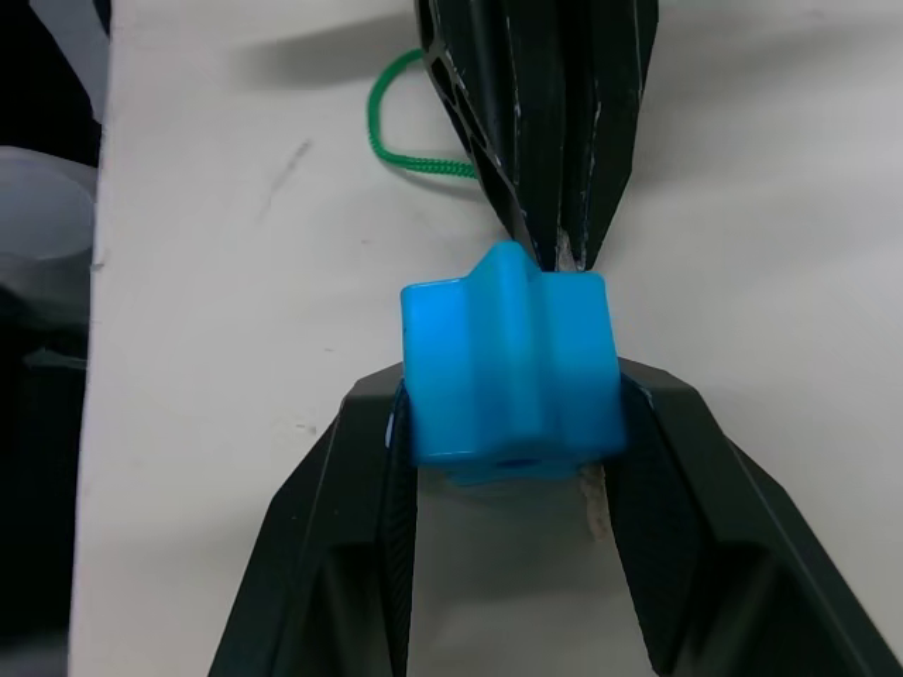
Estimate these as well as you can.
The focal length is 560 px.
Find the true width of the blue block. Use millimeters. 30
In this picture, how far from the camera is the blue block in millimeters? 70
